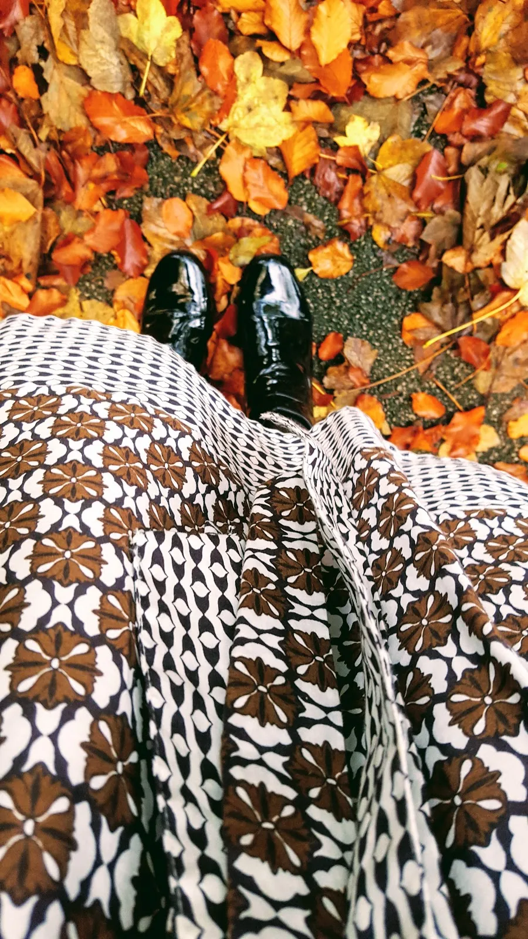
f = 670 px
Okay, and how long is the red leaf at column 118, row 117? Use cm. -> 9.9 centimeters.
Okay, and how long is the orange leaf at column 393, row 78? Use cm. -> 8.4 centimeters.
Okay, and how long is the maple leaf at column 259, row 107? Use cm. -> 12.6 centimeters.
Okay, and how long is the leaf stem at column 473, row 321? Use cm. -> 15.1 centimeters.
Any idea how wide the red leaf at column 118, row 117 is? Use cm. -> 5.3 centimeters.
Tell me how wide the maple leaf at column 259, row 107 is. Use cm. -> 8.8 centimeters.
